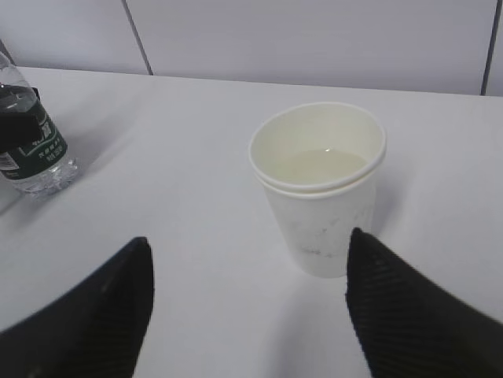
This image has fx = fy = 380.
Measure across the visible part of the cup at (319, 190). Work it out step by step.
Actual size: about 6.3 cm
Edges: (273, 211), (380, 163)
Size in the image = sqrt((380 - 273)^2 + (211 - 163)^2) = 117 px
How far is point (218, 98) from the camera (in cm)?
45.3
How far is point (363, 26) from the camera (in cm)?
37.7
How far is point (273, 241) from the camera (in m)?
0.28
